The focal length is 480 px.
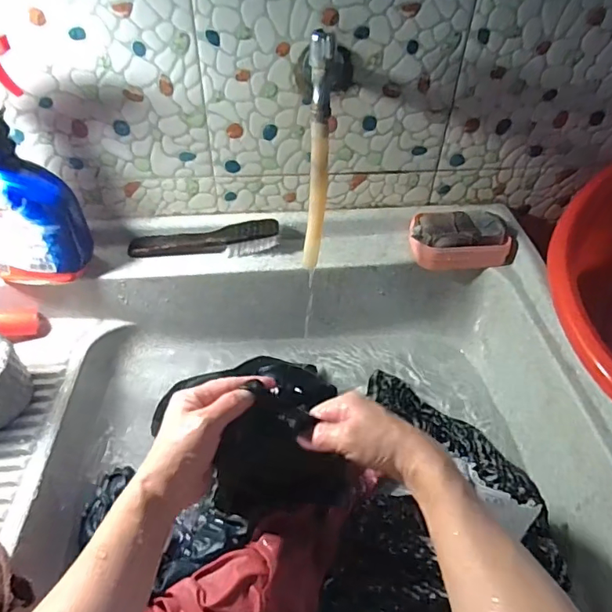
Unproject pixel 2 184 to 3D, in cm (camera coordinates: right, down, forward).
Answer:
(-31.9, -12.8, 51.4)

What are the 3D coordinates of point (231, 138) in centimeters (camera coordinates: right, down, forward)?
(-9.1, -20.4, 59.3)

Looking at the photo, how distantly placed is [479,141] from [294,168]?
0.241m

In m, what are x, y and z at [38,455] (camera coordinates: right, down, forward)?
(-0.275, 0.154, 0.498)

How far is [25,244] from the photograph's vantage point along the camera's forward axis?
557 mm

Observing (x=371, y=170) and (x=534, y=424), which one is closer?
(x=534, y=424)

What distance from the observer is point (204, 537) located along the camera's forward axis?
20.16 inches

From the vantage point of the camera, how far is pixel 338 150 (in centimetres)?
61.5

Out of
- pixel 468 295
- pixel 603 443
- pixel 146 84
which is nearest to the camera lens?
pixel 603 443

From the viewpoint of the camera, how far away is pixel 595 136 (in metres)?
0.636

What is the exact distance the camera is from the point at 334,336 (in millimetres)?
726

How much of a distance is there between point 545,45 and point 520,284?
0.274 metres

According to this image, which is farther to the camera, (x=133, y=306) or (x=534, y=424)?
(x=133, y=306)

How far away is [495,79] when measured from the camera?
57.1 centimetres

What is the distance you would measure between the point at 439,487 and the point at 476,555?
0.181 ft

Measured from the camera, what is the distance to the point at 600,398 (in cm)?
48.8

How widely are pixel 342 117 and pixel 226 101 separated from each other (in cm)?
13.8

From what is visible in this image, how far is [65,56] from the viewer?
51.1 centimetres

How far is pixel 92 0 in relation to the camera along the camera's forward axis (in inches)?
18.86

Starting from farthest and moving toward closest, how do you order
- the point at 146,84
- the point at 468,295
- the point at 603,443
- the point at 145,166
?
the point at 468,295 → the point at 145,166 → the point at 146,84 → the point at 603,443

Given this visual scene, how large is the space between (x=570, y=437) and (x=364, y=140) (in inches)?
16.39

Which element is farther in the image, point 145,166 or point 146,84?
point 145,166

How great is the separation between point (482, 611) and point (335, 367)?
1.361ft
